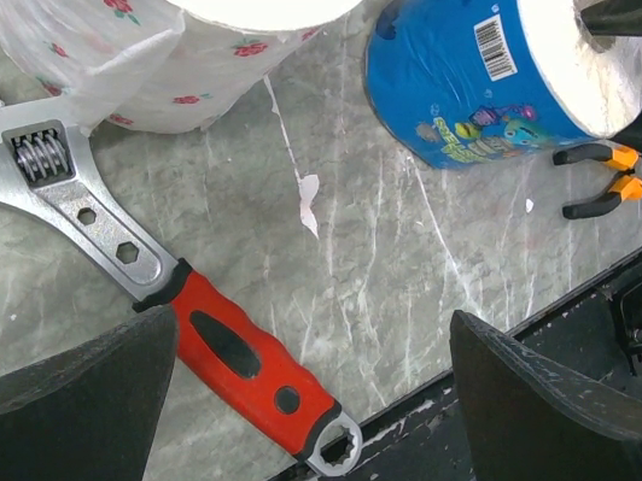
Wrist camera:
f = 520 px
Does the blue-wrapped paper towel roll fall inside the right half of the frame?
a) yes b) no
a
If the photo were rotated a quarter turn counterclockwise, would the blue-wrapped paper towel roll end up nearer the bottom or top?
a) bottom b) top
b
